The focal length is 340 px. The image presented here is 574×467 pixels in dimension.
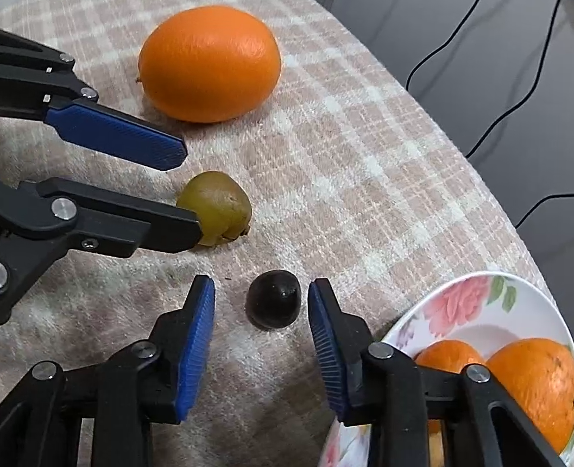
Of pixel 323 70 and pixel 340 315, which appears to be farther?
pixel 323 70

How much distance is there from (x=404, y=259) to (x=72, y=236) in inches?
6.21

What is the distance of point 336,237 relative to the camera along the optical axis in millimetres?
171

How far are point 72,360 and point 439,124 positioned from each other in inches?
18.71

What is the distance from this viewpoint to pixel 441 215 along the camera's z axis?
19.5 cm

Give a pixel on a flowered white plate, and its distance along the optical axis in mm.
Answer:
(467,299), 143 mm

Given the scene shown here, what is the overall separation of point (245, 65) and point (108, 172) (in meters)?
0.090

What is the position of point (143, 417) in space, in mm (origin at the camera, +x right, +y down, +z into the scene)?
(-30, 41, 60)

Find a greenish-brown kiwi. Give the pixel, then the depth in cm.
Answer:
[216,208], 13.5 cm

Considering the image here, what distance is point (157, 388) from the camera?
0.070m

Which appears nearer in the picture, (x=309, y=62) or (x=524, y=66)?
(x=309, y=62)

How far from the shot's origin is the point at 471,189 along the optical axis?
8.29 inches

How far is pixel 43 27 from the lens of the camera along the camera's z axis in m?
0.180

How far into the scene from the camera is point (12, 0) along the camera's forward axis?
7.25 inches

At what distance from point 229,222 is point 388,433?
10.3 cm

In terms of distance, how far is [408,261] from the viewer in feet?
0.578

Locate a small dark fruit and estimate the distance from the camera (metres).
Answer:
(273, 298), 0.132 metres

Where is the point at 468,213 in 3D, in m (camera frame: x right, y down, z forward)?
(0.123, -0.010, 0.201)

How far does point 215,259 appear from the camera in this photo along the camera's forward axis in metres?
0.153

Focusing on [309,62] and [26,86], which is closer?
[26,86]
